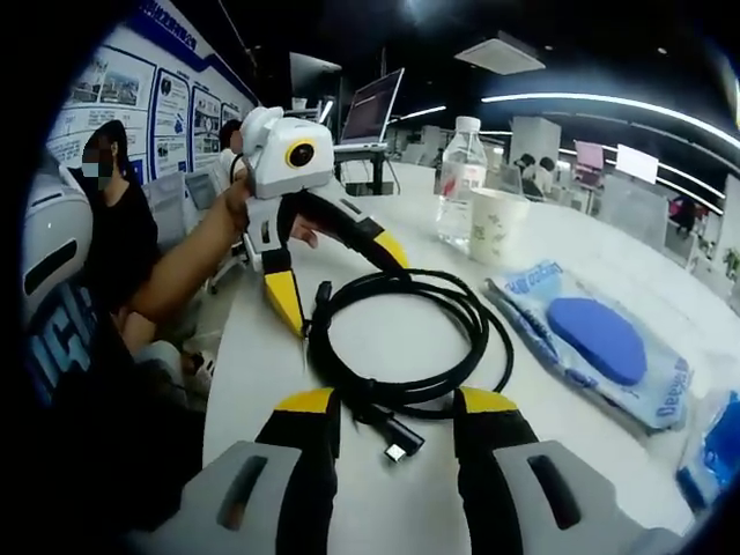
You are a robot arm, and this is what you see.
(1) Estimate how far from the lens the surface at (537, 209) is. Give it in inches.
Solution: 26.4 in
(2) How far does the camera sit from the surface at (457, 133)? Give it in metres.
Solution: 0.273 m
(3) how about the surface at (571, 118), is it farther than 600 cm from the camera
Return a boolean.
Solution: false
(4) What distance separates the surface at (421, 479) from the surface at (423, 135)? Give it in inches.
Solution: 218.0 in
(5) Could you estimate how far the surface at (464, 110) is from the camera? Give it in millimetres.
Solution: 3887 mm
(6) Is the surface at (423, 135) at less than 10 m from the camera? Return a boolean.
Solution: true
